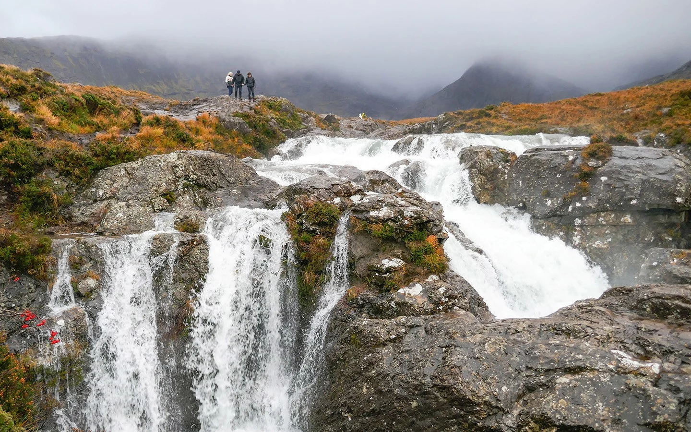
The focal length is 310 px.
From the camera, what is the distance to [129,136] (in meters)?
19.9

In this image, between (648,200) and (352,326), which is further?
(648,200)

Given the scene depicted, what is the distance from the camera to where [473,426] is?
22.2ft

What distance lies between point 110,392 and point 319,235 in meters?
8.78

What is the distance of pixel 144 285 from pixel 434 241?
11327 millimetres

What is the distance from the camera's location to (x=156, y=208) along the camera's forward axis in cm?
1564

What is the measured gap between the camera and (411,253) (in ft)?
39.1

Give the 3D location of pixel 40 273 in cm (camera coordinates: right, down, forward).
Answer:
(-1034, 194, 1034)

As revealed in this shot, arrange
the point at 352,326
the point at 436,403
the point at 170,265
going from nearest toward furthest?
the point at 436,403, the point at 352,326, the point at 170,265

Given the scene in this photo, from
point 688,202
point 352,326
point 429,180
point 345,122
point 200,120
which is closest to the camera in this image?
point 352,326

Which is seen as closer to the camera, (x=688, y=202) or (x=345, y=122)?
(x=688, y=202)

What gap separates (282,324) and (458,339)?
269 inches

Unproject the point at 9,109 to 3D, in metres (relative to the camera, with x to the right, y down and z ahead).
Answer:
(-17.79, -5.66, 16.20)

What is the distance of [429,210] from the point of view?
13727 mm

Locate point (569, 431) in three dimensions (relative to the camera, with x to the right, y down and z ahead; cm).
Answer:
(441, 424, 602)

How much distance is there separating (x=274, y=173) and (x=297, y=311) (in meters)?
12.9

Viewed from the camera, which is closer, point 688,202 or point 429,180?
point 688,202

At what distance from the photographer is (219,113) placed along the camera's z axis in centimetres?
3244

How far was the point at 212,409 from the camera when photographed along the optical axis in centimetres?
1064

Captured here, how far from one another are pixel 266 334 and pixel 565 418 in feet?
31.2

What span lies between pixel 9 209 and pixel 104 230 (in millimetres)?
3439

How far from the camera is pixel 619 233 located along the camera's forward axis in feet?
57.2

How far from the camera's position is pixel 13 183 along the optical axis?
13.1 metres
